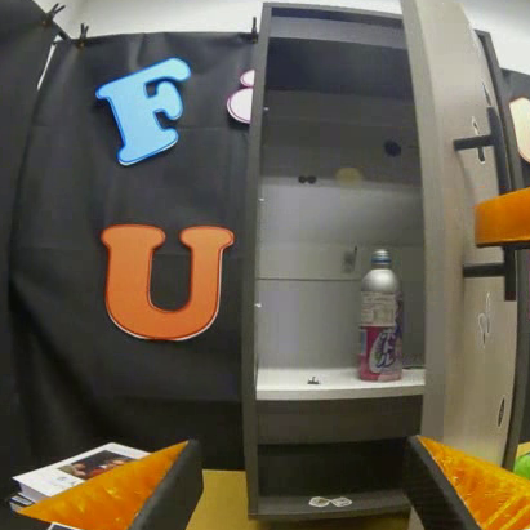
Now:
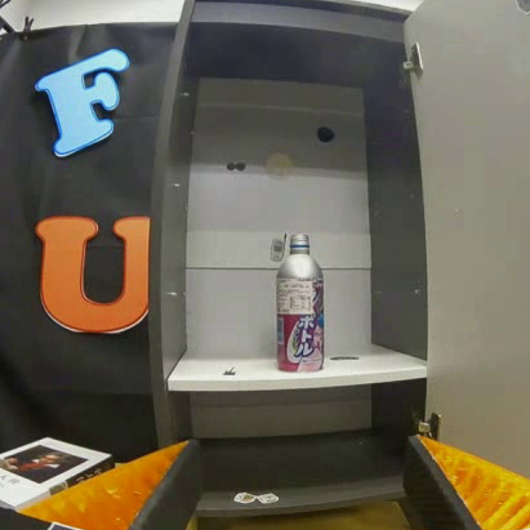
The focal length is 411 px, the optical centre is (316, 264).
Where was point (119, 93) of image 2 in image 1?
[182, 102]
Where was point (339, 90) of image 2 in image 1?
[402, 105]
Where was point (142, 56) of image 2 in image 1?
[203, 65]
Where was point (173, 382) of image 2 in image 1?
[259, 391]
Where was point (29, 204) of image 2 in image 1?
[93, 211]
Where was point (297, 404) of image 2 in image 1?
[370, 412]
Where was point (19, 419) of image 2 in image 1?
[79, 424]
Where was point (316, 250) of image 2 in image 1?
[397, 264]
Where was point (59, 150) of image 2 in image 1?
[124, 158]
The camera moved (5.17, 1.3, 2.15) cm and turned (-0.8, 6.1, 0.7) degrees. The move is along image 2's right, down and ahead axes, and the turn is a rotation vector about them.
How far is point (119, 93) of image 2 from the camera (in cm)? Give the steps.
Match in image 1: (182, 102)
Lens distortion: too large to triangulate
Estimated depth ~ 88.3 cm
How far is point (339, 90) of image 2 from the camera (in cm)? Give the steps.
Match in image 1: (402, 105)
Lens distortion: too large to triangulate
Estimated depth ~ 79.1 cm
